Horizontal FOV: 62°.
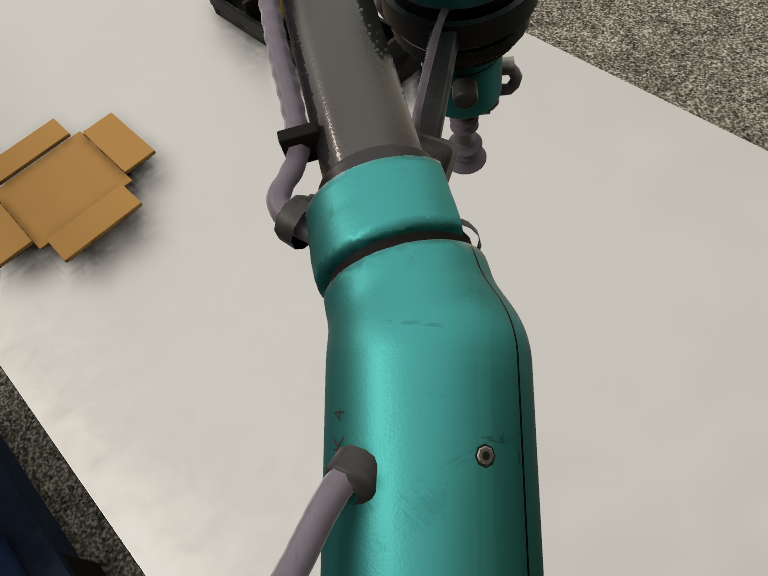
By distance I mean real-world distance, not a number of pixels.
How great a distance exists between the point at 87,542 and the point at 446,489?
1.727 m

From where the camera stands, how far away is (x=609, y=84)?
3.096 ft

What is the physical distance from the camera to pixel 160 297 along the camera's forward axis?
86.1cm

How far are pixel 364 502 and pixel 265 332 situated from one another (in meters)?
0.706

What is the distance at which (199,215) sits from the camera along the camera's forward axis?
3.033 ft

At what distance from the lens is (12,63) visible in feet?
3.840

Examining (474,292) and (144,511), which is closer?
(474,292)

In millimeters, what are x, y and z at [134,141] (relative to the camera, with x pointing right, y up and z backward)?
(-380, 223, -978)

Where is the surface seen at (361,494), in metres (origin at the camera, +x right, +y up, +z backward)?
(-0.004, -0.038, -0.118)

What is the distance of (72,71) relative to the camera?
1.134 metres

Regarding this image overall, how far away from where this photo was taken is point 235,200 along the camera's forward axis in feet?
3.049

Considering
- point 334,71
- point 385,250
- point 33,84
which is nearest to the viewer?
point 385,250

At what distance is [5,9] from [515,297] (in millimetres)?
1166

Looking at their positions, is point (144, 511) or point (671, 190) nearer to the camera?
point (144, 511)

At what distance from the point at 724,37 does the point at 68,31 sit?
1.982 meters

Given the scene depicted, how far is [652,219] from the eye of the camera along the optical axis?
0.817 meters

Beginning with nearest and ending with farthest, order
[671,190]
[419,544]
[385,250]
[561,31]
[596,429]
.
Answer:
1. [419,544]
2. [385,250]
3. [596,429]
4. [671,190]
5. [561,31]

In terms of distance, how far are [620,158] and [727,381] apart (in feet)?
1.087

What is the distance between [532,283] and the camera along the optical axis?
0.794 metres

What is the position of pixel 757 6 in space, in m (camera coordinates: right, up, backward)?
(1.267, 0.955, -2.178)

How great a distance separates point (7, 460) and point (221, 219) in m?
1.069

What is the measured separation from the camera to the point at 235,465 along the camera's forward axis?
0.728 metres

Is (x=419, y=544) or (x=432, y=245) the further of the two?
(x=432, y=245)
